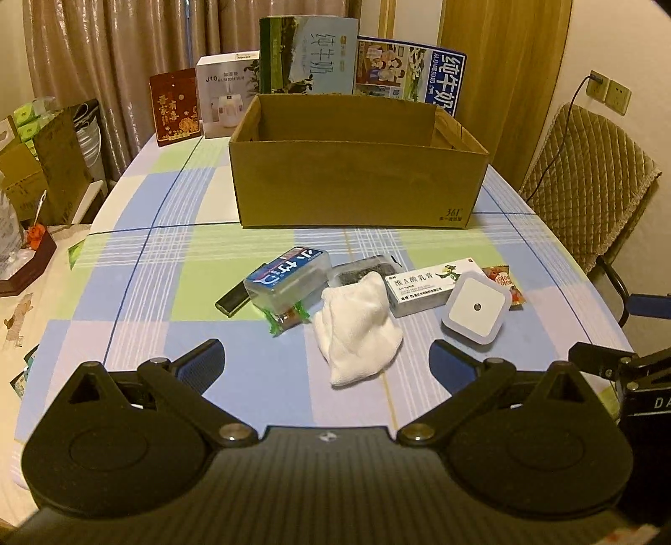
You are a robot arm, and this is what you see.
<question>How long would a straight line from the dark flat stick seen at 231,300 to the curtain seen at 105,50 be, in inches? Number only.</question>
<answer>61.4</answer>
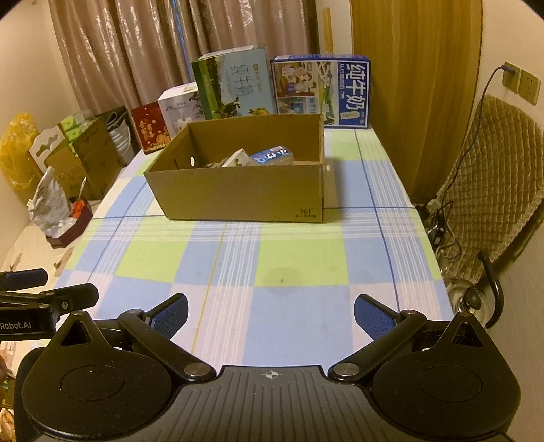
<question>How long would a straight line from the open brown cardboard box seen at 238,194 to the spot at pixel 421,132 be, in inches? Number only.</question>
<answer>29.7</answer>
